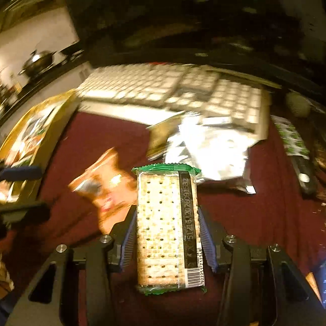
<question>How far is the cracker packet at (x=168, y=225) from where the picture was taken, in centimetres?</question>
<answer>9.8 centimetres.</answer>
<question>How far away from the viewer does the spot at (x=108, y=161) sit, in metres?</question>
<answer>0.157 metres.</answer>
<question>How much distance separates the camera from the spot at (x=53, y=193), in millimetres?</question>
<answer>172 millimetres.</answer>
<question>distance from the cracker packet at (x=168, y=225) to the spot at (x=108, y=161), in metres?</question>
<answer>0.095 metres.</answer>
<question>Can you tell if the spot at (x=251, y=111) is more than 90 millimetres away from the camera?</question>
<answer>Yep.</answer>
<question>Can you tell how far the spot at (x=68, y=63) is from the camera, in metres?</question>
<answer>0.862 metres.</answer>
